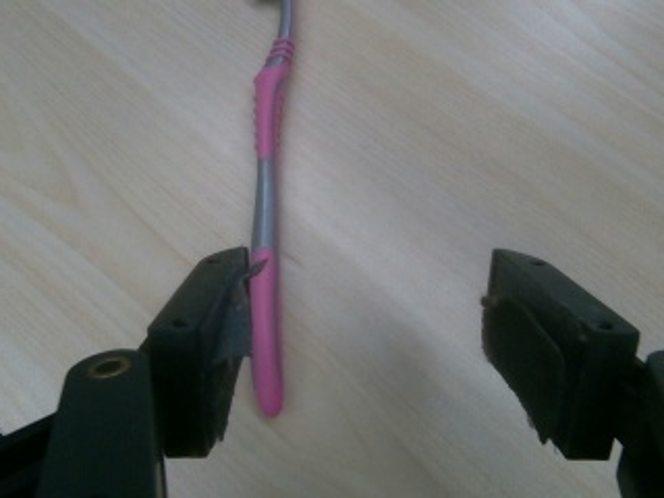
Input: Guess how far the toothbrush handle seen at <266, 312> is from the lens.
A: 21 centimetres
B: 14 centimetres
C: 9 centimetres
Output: B
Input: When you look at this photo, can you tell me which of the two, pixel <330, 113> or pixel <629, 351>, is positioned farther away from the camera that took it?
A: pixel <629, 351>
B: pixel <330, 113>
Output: B
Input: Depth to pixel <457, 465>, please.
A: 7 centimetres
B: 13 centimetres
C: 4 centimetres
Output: B
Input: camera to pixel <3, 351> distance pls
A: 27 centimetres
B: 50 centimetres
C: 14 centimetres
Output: C
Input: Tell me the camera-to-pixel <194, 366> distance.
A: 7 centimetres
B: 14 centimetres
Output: A
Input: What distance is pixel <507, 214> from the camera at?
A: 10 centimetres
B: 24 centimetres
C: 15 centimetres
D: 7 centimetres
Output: C
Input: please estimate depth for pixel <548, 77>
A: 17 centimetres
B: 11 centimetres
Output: A
